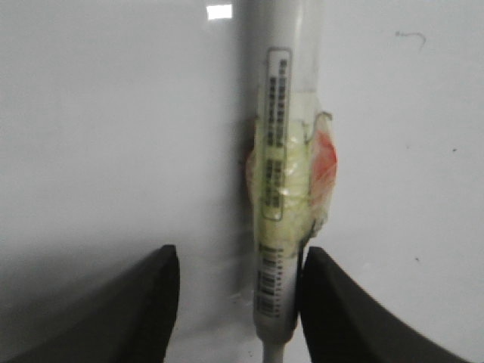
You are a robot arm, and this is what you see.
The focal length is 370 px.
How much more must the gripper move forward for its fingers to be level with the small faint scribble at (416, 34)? About 2.5 centimeters.
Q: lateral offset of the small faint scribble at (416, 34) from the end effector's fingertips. It comes to 5.4 centimeters right.
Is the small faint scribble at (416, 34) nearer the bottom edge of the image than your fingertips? No.
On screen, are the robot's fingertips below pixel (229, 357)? No.
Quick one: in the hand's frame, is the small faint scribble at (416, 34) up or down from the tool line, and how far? The gripper should go 6.9 centimeters up.
